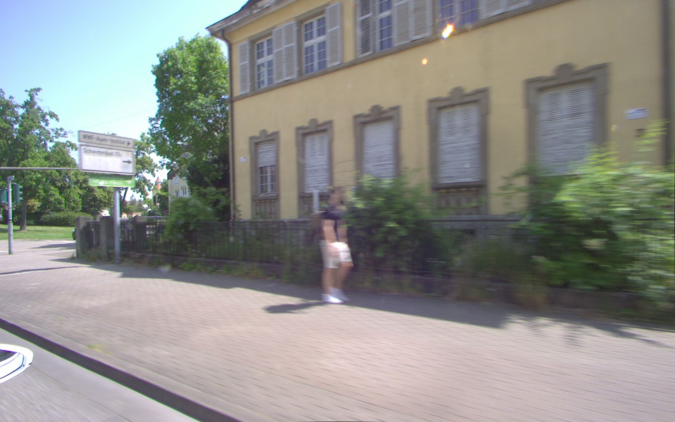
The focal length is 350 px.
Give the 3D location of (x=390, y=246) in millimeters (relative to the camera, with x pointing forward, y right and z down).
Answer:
(6453, 981, 525)

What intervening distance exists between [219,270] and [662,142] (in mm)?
9984

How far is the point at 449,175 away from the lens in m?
9.45

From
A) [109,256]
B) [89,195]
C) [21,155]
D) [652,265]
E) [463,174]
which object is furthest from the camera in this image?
[89,195]

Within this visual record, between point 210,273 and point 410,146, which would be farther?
point 410,146

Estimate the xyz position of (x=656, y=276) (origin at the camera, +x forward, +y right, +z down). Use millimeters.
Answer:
(4575, 4218, 756)

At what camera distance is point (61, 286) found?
7379 mm

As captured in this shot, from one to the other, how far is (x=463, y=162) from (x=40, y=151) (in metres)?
52.3

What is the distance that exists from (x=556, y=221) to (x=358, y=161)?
646 cm

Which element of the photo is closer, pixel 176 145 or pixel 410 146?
pixel 410 146

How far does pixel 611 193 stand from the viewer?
16.9ft

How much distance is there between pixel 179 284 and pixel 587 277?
7365mm

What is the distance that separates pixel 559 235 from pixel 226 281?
20.7 ft

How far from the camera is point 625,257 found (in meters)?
4.57

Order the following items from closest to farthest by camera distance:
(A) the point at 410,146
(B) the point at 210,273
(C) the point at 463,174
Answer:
(B) the point at 210,273
(C) the point at 463,174
(A) the point at 410,146

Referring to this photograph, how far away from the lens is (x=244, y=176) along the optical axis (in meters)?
13.8

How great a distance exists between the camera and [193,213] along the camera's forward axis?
9453mm

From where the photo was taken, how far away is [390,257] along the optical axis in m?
6.44

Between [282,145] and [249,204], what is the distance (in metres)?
2.76

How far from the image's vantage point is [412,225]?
20.9 ft

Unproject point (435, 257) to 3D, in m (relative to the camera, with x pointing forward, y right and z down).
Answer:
(6.37, 1.79, 0.70)

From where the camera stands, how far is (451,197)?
30.8ft

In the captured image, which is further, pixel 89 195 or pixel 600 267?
pixel 89 195
